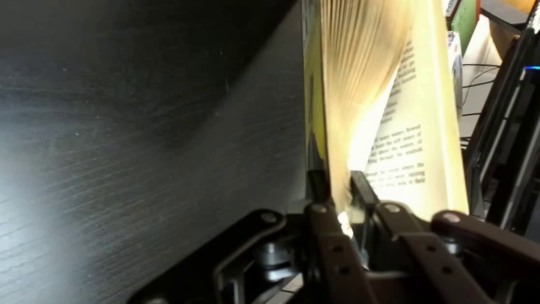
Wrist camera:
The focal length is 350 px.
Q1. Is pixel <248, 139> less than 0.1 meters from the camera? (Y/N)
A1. N

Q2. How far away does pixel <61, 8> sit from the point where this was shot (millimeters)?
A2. About 156 millimeters

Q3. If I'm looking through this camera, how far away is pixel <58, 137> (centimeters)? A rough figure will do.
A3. About 17 centimeters

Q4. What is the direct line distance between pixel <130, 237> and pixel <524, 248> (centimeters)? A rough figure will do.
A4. About 20 centimeters

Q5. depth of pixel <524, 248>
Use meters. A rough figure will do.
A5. About 0.10 meters

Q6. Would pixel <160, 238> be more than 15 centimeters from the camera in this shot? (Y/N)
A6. Y

